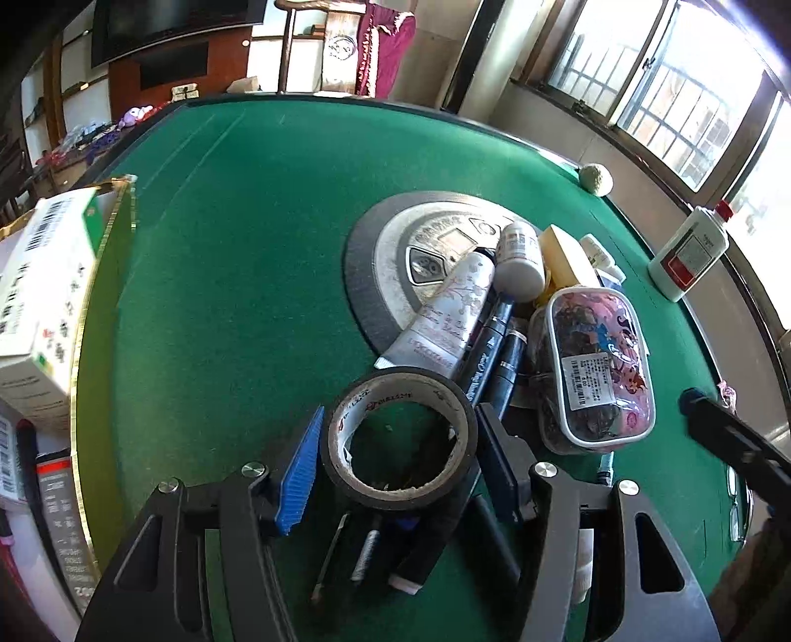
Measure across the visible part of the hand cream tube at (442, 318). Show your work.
True size: about 3.5 cm
Edge pixels: (424, 304), (470, 342)
Apparent size = sqrt((470 - 424)^2 + (342 - 304)^2) = 60 px
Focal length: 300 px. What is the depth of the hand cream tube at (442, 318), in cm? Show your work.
Distance from the camera = focal length * true size / apparent size = 300 * 3.5 / 60 = 17.5 cm
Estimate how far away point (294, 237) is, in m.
0.19
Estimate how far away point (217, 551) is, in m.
0.09
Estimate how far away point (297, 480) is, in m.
0.08
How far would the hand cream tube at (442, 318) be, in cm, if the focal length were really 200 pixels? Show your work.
Distance from the camera = focal length * true size / apparent size = 200 * 3.5 / 60 = 11.7 cm
